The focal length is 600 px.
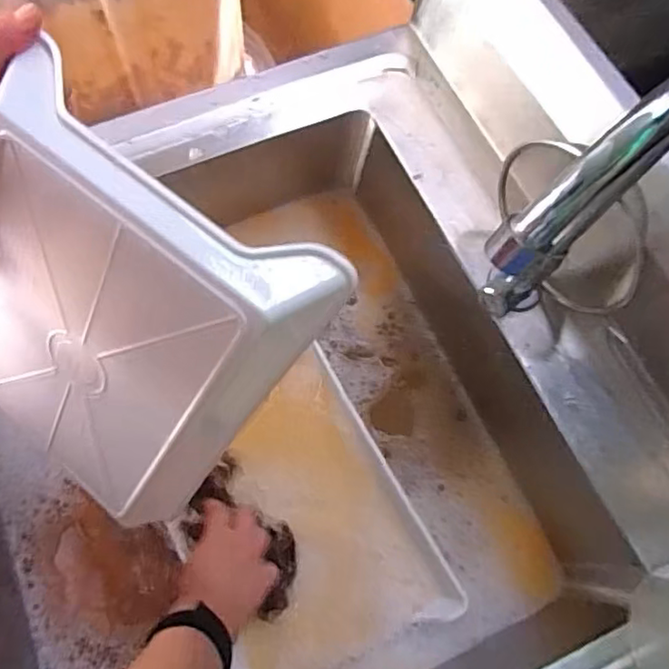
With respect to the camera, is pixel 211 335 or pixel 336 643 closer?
pixel 211 335

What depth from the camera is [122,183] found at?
300mm

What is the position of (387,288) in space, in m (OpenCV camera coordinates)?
(0.056, -0.059, 0.731)

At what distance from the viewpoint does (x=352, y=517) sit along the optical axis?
2.182ft

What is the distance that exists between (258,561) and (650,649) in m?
0.333

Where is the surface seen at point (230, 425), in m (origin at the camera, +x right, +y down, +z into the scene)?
(-0.077, 0.062, 0.419)

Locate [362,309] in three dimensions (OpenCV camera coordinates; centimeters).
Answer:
(2.7, -3.2, 72.3)

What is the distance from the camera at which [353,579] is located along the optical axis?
0.650 metres

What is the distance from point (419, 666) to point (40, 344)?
461mm

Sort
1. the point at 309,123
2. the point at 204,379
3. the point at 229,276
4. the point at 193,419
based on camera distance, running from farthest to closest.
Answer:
1. the point at 309,123
2. the point at 193,419
3. the point at 204,379
4. the point at 229,276

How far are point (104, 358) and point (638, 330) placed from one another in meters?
0.419

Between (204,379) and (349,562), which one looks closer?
(204,379)

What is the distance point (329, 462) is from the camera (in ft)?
2.216

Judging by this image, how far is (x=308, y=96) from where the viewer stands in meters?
0.616

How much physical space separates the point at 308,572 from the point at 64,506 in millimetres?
271

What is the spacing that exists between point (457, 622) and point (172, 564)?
11.42 inches

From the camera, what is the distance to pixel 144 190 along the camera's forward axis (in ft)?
0.992

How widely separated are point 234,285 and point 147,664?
263 millimetres

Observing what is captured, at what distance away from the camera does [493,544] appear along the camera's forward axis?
2.159ft

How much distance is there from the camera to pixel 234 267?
0.303 m

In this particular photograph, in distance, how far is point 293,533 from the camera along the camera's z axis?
66.6cm

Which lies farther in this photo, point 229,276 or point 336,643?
point 336,643

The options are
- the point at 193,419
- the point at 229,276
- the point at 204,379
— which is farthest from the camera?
the point at 193,419
